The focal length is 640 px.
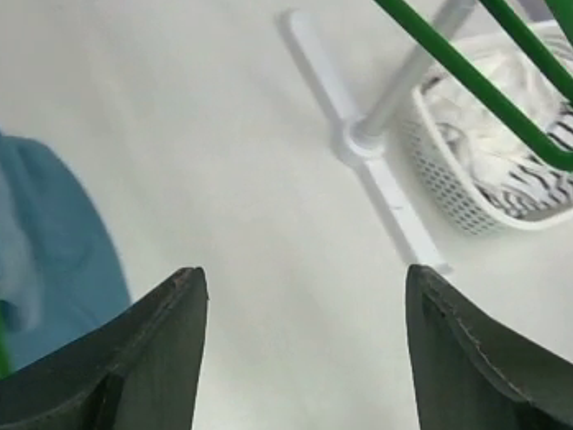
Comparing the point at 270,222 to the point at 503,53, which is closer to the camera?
the point at 270,222

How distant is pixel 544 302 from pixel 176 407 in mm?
693

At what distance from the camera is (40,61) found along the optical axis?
25.97 inches

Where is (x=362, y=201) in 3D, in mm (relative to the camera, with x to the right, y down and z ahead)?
(84, -16, 712)

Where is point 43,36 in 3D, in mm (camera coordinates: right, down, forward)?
(-256, -188, 673)

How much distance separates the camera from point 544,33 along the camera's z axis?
81.5 cm

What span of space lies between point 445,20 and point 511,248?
0.32 m

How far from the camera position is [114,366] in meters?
0.09

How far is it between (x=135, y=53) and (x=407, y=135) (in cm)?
31.9

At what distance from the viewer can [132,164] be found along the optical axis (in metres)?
0.64

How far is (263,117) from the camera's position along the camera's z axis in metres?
0.72

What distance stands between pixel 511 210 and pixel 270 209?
0.29 metres

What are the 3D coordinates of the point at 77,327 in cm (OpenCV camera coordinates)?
(-17.8, 9.6, 55.4)

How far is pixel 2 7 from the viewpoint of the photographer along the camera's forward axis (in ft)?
2.20

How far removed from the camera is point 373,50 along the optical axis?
81.8cm

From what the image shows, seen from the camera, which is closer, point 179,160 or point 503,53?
point 179,160

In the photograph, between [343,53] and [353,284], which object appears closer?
[353,284]

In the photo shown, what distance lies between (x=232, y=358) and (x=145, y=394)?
505mm

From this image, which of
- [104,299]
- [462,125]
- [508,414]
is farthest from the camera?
[462,125]

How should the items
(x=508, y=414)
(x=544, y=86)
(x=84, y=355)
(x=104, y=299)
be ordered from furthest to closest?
(x=544, y=86) > (x=104, y=299) > (x=84, y=355) > (x=508, y=414)

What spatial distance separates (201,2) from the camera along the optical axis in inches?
30.01

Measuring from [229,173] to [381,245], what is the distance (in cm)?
18.2

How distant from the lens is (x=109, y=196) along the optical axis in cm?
62.1
